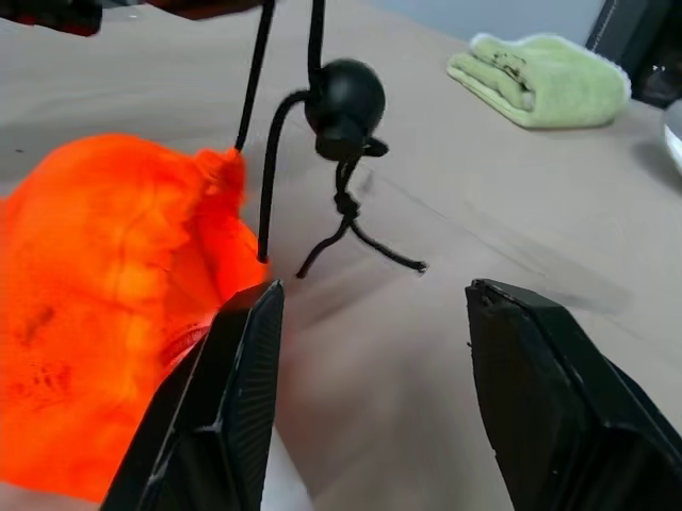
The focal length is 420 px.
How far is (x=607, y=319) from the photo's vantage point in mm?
215

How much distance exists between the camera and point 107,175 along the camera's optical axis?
0.389 ft

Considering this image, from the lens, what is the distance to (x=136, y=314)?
11.3 centimetres

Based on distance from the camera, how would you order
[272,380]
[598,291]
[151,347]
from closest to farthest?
[272,380], [151,347], [598,291]

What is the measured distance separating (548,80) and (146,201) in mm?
393

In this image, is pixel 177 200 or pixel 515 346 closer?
pixel 515 346

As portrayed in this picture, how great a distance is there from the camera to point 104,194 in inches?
4.60

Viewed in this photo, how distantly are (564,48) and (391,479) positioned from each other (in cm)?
47.4

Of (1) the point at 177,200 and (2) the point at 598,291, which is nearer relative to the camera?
(1) the point at 177,200

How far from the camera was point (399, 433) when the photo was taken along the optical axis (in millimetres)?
159

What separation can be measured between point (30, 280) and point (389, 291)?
0.15 metres

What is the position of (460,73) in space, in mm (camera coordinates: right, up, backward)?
(138, 199, -457)

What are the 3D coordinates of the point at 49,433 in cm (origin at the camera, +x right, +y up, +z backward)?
(-8.1, -5.1, -11.8)

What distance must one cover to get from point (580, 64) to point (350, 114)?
421 mm

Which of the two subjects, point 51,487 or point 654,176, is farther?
point 654,176

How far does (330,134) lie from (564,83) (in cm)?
37.1

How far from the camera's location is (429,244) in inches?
9.79

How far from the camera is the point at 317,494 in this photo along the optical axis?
0.14 m

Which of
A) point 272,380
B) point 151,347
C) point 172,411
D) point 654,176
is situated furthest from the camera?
point 654,176

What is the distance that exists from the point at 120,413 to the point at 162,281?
39 millimetres

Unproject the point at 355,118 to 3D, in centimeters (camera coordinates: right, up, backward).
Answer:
(0.5, 3.5, -10.8)

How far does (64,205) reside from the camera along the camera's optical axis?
4.58 inches

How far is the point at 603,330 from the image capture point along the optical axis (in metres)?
0.21
